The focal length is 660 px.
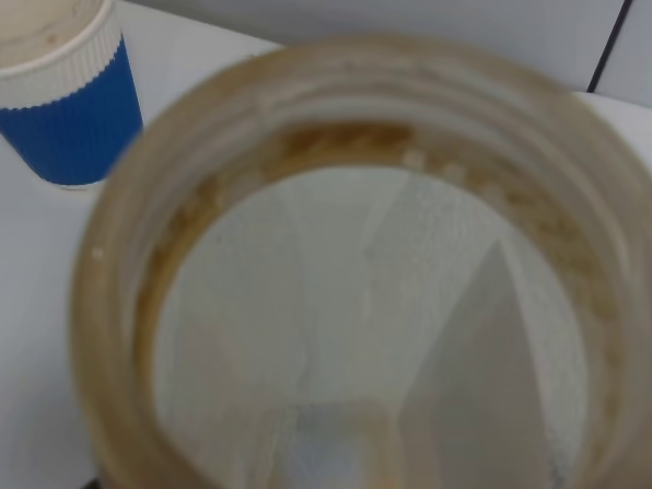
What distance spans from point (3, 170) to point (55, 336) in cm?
10.5

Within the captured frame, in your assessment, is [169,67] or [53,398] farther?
[169,67]

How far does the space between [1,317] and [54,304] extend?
2.3 centimetres

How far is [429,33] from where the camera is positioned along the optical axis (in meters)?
0.371

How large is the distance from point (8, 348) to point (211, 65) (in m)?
0.190

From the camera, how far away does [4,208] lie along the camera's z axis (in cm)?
32.5

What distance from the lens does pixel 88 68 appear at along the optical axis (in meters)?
0.272

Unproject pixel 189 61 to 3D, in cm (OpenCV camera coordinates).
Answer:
(-7.9, -10.6, 38.4)

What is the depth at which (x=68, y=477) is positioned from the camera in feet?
0.821

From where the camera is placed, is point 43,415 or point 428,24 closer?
point 43,415

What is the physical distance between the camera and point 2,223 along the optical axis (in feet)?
1.051

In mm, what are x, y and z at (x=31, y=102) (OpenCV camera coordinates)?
(-118, -57, 267)

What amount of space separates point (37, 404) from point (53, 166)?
0.361 ft

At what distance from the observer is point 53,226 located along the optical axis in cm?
31.8

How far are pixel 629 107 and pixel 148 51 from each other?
270mm

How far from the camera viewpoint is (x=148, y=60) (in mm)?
385

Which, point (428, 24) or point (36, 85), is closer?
point (36, 85)

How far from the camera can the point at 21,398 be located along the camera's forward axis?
27.1 centimetres

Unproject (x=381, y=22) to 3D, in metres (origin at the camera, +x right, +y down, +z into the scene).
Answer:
(0.031, -0.126, 0.378)

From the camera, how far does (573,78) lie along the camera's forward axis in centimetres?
35.7

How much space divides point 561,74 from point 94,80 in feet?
0.779
